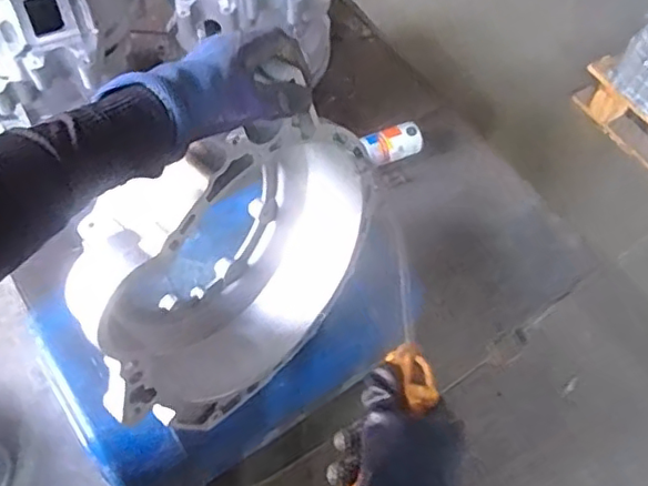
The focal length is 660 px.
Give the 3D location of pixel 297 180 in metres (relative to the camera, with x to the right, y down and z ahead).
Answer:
(-0.031, -0.074, 0.775)

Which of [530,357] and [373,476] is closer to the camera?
[373,476]

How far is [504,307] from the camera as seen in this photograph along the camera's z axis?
110.4cm

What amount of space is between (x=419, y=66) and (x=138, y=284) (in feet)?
5.36

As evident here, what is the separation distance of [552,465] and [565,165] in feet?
3.22

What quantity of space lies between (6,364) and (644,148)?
1755mm

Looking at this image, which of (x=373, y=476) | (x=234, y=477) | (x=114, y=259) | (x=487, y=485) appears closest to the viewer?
(x=373, y=476)

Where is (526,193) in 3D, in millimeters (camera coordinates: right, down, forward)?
(375, -92, 1220)

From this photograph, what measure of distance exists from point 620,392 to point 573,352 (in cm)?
14.1

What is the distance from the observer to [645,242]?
178.3cm

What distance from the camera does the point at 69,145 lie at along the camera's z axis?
0.43m

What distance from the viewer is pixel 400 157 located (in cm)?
122.9

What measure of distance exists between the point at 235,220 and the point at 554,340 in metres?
1.00

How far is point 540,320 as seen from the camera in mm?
1580

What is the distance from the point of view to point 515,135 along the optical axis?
2136mm

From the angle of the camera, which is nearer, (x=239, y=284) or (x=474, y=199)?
(x=239, y=284)

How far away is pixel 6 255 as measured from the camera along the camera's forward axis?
0.39m

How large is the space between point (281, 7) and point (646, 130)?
1.31m

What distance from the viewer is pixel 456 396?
5.006ft

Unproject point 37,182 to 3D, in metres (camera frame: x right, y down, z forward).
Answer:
(-0.170, -0.036, 0.387)

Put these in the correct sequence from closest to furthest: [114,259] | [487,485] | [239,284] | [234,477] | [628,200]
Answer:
[114,259] < [239,284] < [234,477] < [487,485] < [628,200]

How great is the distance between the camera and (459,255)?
1153 millimetres

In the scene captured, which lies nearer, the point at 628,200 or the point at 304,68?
the point at 304,68
